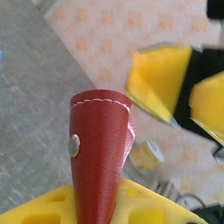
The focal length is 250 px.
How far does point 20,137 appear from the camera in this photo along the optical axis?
381 mm

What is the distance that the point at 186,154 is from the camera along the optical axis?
74.3cm

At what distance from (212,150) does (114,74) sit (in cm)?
37.1

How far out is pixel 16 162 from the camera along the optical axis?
1.132 ft

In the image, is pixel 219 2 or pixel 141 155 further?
pixel 141 155

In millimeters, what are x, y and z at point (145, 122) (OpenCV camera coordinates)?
(103, 33, 774)

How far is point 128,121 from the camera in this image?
0.076m

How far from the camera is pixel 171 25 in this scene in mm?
720

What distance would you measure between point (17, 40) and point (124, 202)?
575 mm

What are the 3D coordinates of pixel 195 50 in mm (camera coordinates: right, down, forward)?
(60, -45, 182)

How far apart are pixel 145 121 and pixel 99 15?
14.87 inches

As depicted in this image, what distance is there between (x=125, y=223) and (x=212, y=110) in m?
0.070

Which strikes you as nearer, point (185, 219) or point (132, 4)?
point (185, 219)

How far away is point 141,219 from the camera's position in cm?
7.2

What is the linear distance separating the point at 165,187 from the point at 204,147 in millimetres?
160

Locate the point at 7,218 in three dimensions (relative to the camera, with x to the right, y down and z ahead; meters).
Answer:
(-0.028, 0.029, 0.065)

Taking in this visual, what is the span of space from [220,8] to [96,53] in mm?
660

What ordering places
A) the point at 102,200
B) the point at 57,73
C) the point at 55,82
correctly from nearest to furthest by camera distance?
1. the point at 102,200
2. the point at 55,82
3. the point at 57,73

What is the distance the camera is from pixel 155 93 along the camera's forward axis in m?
0.166

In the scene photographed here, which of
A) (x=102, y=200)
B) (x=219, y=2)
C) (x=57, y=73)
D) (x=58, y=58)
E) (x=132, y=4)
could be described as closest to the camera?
(x=102, y=200)

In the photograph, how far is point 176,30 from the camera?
2.353 feet

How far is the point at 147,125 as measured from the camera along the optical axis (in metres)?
0.772
